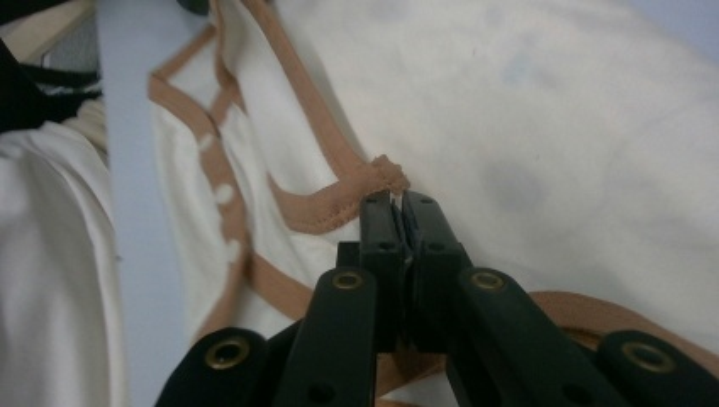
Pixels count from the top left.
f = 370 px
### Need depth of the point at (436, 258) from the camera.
about 3.0 in

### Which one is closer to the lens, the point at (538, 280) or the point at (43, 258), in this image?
the point at (538, 280)

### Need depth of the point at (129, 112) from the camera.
about 7.5 in

